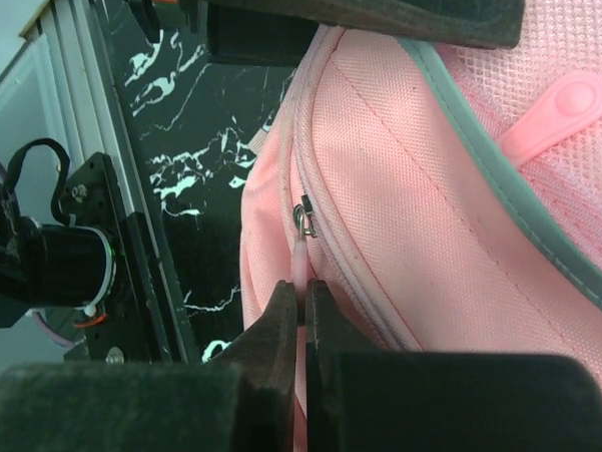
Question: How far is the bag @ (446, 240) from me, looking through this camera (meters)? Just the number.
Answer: 0.115

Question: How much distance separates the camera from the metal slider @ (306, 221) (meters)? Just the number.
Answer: 0.131

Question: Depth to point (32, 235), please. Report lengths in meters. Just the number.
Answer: 0.298

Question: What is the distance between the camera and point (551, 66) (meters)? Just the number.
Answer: 0.101

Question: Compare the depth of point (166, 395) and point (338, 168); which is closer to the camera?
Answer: point (166, 395)

